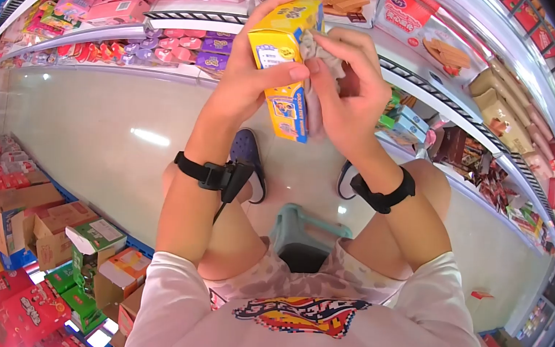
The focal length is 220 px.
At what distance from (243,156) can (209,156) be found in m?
0.591

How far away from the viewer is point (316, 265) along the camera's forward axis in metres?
0.600

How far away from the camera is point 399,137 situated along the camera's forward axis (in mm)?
610

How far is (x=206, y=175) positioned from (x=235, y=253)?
177mm

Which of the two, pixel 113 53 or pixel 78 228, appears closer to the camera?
pixel 113 53

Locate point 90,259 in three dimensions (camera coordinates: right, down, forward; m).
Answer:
(-1.000, 0.461, 0.820)

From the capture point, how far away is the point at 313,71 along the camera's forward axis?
0.201 meters

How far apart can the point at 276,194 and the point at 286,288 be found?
49.5 centimetres

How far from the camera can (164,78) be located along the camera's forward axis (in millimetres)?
748

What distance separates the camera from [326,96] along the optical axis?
0.212 m

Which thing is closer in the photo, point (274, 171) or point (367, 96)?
point (367, 96)

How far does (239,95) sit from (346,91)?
0.126m

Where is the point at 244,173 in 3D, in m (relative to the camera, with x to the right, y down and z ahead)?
(-0.049, 0.000, 0.326)

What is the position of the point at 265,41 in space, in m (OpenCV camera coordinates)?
(-0.008, -0.121, 0.178)

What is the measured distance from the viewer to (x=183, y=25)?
37.4 cm

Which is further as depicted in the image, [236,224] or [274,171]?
[274,171]

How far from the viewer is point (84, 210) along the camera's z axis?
88.6 centimetres

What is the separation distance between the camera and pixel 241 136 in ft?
2.760

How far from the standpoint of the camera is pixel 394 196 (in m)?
0.272

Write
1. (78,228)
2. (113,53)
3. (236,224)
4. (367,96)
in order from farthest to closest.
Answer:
(78,228) → (113,53) → (236,224) → (367,96)

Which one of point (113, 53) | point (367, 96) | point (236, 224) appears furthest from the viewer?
point (113, 53)

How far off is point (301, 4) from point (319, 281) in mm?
518

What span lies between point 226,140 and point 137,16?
1.418 feet
